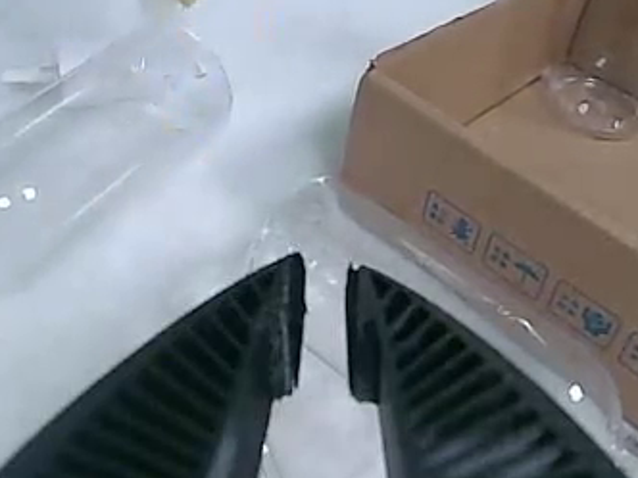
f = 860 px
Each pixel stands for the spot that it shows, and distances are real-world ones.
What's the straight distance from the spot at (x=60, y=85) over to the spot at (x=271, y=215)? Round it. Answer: about 10 cm
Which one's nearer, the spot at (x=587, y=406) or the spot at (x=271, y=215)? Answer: the spot at (x=587, y=406)
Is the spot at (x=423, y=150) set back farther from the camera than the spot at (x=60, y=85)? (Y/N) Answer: N
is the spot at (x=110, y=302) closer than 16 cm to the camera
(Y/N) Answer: N
